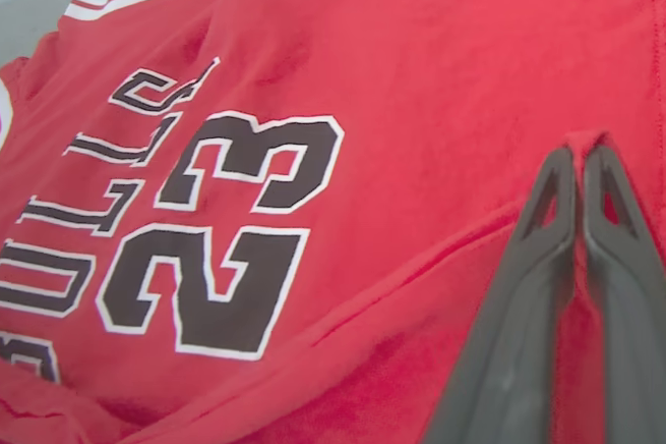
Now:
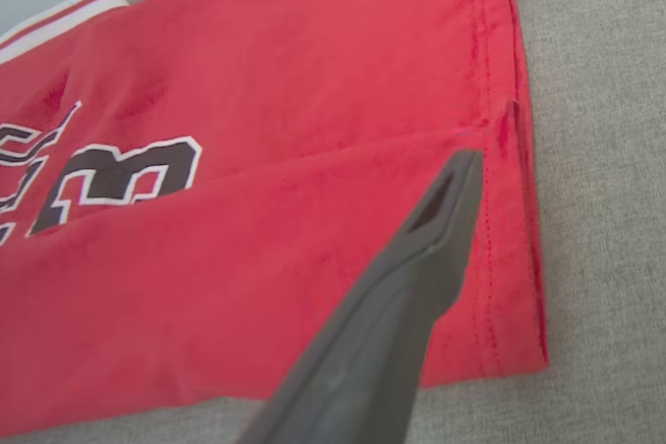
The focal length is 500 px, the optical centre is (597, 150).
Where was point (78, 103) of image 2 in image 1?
[217, 59]
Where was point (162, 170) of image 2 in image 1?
[300, 150]
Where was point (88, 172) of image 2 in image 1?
[224, 142]
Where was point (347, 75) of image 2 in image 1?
[505, 72]
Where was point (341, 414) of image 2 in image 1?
on the gripper
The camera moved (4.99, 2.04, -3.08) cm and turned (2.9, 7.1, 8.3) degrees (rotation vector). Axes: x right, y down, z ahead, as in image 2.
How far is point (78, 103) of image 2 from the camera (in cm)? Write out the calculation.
In image 1: (217, 59)
Lens distortion: too large to triangulate
Depth by eye ≈ 23.6 cm
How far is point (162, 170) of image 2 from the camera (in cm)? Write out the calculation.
In image 1: (300, 150)
Lens distortion: too large to triangulate
Depth by eye ≈ 21.4 cm
